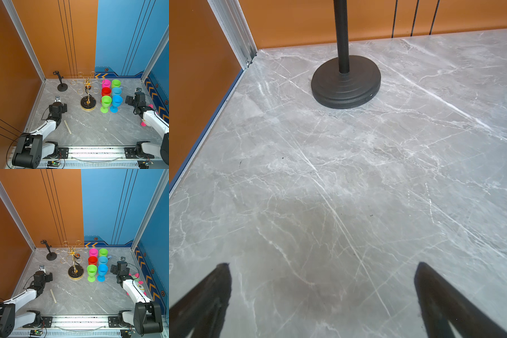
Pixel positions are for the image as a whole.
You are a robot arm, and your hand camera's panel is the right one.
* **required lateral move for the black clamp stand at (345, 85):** right
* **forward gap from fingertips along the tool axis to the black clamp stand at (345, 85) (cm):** 24.1
